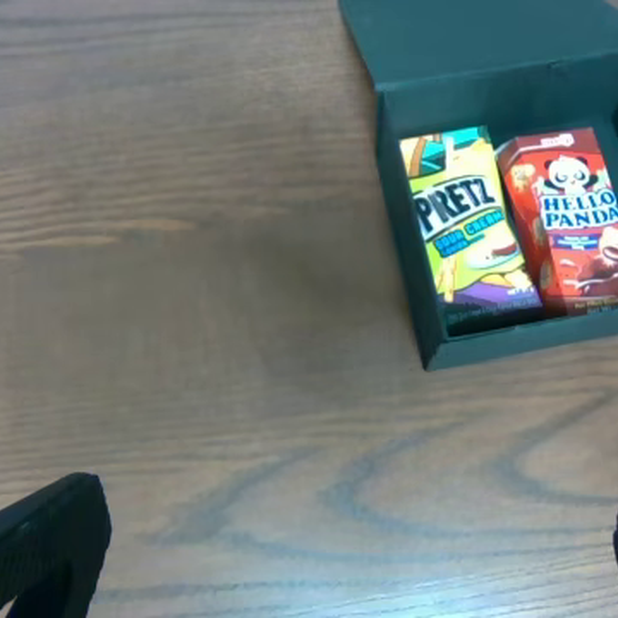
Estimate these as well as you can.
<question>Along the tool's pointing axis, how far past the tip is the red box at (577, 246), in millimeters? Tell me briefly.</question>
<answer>277 mm along the approach axis.</answer>
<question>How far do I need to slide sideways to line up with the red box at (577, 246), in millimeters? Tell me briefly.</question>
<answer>144 mm to the right, approximately.</answer>
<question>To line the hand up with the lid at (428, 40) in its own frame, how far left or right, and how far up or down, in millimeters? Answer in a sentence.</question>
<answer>It's 51 mm to the right and 70 mm up in the gripper's frame.</answer>
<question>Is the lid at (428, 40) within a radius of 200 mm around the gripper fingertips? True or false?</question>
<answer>false</answer>
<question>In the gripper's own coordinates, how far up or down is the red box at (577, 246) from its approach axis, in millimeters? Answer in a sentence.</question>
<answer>You'd move 52 mm down.</answer>
